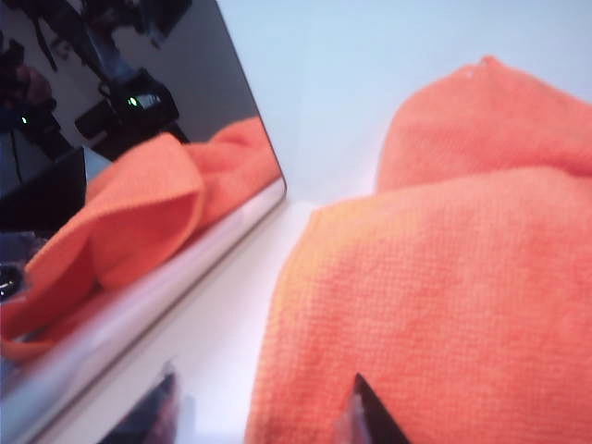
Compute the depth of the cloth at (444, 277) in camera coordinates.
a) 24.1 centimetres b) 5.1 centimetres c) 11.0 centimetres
c

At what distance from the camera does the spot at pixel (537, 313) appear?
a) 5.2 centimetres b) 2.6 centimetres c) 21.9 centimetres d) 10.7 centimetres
d

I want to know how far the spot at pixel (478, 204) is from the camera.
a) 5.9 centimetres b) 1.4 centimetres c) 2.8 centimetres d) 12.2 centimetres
d

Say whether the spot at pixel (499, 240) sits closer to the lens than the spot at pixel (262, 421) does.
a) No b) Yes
a

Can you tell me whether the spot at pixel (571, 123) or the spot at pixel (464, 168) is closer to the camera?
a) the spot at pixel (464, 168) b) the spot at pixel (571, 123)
a

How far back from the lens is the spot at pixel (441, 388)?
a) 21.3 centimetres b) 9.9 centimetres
b

